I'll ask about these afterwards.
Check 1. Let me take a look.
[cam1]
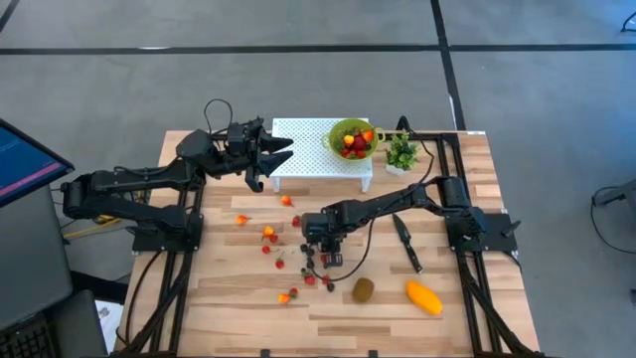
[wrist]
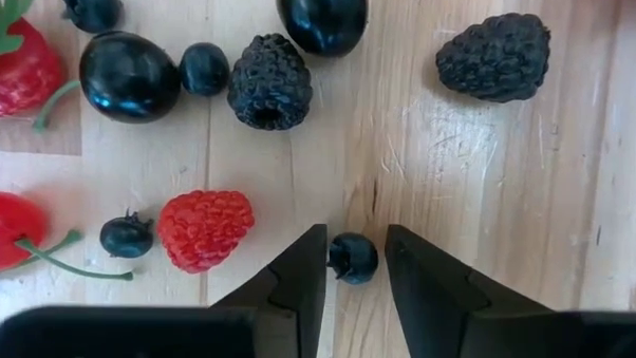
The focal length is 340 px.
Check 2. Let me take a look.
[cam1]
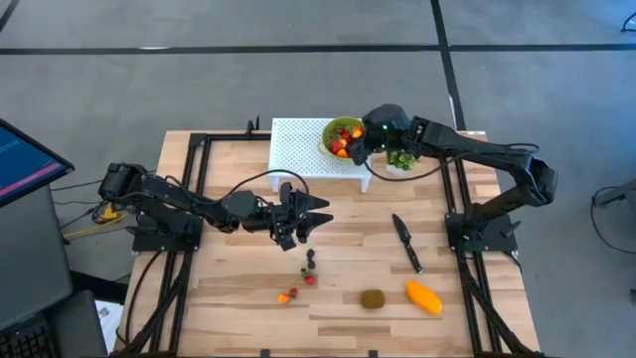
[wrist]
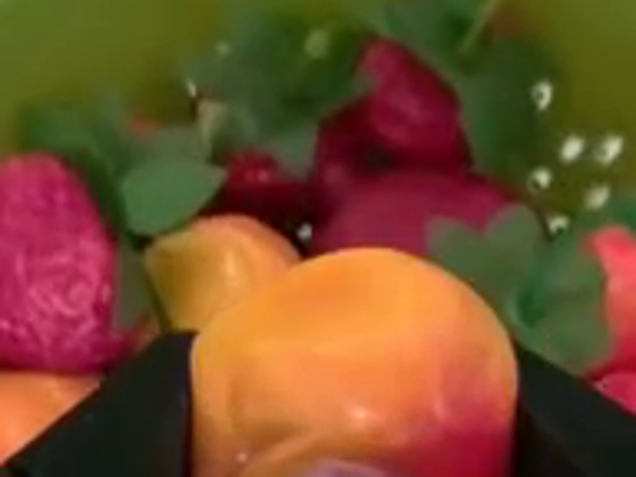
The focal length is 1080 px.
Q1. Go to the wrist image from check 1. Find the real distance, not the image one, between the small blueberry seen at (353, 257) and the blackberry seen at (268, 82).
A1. 5.4 centimetres

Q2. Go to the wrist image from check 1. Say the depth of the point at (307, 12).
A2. 8.5 centimetres

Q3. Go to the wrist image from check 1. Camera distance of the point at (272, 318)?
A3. 4.3 centimetres

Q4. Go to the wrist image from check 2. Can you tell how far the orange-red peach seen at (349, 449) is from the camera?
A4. 8.8 centimetres

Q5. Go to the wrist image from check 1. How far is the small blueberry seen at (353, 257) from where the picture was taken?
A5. 9.9 centimetres

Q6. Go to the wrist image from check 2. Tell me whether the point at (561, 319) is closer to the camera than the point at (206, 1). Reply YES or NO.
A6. YES

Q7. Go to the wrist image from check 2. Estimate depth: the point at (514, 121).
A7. 18.6 centimetres

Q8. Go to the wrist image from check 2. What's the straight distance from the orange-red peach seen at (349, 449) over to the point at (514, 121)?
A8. 10.9 centimetres

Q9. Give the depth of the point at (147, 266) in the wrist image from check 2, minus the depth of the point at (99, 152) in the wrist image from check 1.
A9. 4.9 centimetres

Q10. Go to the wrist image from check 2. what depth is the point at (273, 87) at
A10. 18.8 centimetres

